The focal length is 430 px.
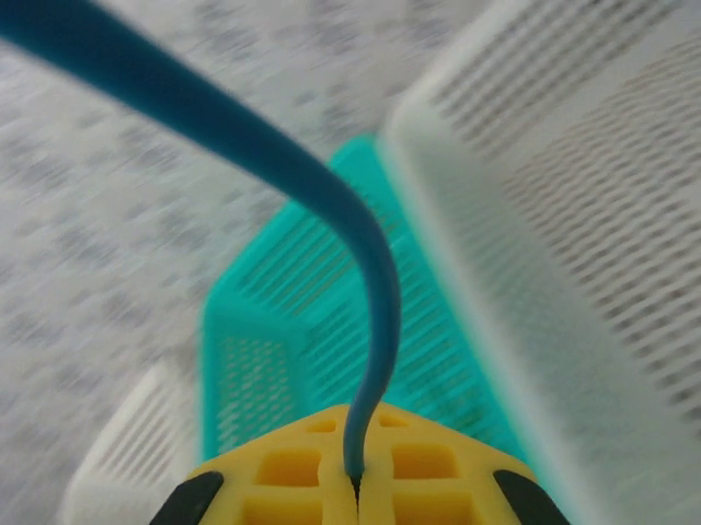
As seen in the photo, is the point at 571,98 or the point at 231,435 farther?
the point at 231,435

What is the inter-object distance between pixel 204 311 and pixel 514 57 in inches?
14.47

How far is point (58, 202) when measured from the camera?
362 millimetres

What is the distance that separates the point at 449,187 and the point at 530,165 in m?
0.089

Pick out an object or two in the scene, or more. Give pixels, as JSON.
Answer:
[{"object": "blue cable", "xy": [274, 154]}]

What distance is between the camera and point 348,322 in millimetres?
438

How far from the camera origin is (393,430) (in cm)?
7.6

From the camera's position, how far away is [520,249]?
0.992 ft

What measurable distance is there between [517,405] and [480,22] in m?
0.268

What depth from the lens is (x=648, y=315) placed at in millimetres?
250

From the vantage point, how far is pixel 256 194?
0.419 metres

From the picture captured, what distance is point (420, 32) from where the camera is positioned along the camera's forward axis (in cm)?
37.5

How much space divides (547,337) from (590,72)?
0.227 metres

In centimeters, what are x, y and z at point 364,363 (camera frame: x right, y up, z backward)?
(1.1, -9.4, -40.0)

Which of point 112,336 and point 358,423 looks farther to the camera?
point 112,336

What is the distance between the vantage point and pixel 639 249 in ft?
0.882

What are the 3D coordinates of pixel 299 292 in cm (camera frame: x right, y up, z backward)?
(-5.7, -3.2, -46.6)

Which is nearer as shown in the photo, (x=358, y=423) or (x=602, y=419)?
(x=358, y=423)
